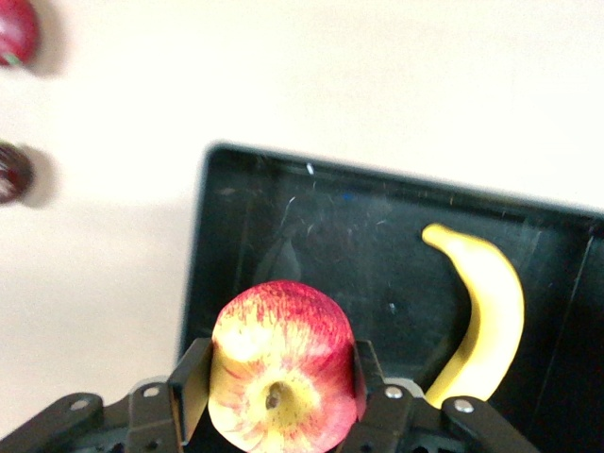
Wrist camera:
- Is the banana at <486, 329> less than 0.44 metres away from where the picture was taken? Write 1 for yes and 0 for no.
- 1
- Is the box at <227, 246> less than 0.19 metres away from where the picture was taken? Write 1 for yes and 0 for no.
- 0
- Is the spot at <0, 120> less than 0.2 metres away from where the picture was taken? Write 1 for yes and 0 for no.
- 0
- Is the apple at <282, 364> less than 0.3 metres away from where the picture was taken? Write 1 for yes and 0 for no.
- 1
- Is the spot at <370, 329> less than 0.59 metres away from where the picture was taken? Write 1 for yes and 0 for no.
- 1
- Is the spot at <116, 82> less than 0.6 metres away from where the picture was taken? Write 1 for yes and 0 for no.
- 1
